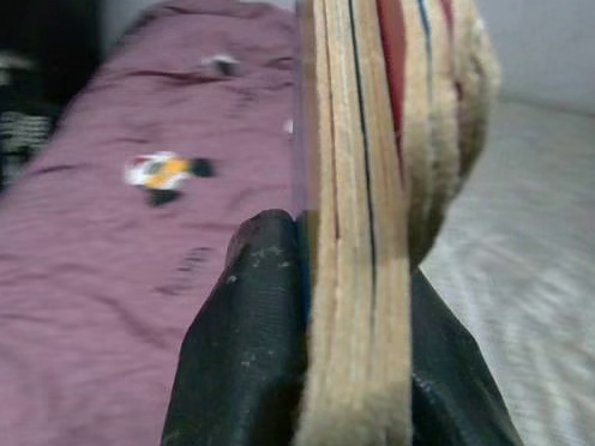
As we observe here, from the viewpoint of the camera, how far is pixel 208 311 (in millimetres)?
70

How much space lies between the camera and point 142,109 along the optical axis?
89.0 cm

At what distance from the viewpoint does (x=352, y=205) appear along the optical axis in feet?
0.209

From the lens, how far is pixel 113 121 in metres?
0.850

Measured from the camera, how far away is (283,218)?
0.083 m

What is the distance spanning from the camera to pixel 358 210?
63 mm

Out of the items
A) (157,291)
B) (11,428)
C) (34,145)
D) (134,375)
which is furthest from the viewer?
(34,145)

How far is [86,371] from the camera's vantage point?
462 mm

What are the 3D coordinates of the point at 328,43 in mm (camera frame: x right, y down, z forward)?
(5, -28, 76)

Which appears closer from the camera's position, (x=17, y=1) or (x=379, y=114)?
(x=379, y=114)

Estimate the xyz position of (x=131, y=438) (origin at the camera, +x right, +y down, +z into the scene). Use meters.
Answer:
(-0.138, 0.179, 0.404)

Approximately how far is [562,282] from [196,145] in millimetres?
620

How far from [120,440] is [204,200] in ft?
1.246

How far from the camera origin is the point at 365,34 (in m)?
0.074

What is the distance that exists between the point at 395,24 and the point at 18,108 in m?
1.159

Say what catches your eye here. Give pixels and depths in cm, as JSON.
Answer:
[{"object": "thick board book", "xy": [386, 161], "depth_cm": 6.6}]

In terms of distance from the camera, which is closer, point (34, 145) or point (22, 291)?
point (22, 291)

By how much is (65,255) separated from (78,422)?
22.7 cm
